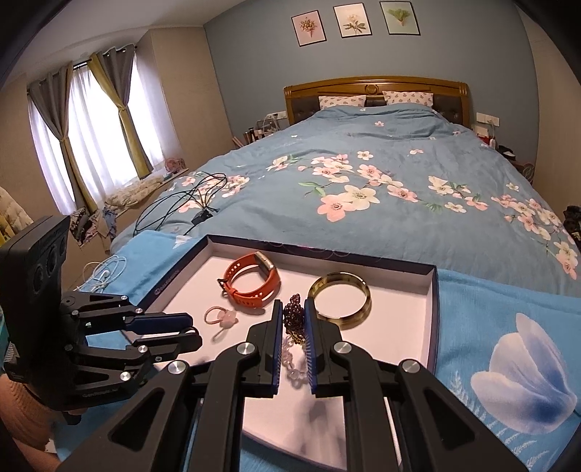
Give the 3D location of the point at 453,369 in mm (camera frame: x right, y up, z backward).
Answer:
(133, -97, -129)

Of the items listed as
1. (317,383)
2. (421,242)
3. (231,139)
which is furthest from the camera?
(231,139)

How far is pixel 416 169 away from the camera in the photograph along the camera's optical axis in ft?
2.195

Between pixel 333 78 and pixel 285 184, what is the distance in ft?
6.098

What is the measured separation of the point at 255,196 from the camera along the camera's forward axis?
0.568m

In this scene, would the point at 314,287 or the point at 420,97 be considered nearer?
the point at 314,287

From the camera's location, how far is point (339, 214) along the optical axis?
0.445 metres

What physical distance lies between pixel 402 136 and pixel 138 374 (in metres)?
1.423

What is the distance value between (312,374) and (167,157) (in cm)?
288.1

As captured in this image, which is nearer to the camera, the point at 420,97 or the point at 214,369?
the point at 214,369

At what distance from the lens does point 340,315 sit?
0.201m

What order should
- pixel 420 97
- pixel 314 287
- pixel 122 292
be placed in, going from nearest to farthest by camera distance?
pixel 314 287 → pixel 122 292 → pixel 420 97

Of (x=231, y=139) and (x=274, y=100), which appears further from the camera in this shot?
(x=231, y=139)

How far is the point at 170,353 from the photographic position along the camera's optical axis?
133mm

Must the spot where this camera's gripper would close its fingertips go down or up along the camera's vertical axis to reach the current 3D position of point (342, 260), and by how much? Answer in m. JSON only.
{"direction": "up", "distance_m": 0.027}

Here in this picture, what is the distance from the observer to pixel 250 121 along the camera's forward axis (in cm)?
239.1

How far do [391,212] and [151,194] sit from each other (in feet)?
7.321

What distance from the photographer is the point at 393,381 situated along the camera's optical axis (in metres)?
0.065

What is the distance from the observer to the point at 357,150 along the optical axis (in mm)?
778

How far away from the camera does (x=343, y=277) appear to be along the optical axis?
232mm

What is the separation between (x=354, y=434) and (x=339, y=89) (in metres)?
2.269

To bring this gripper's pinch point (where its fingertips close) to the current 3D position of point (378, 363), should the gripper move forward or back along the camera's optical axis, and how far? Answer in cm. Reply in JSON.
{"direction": "back", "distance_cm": 5.6}

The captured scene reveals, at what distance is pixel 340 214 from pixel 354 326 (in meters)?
0.298

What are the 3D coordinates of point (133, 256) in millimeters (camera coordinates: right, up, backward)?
(-333, -10, -382)

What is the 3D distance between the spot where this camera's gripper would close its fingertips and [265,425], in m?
0.100

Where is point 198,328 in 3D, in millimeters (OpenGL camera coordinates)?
(-103, -84, -221)

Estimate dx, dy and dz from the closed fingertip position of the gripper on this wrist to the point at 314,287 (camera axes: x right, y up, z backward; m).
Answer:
(0.022, 0.000, -0.096)
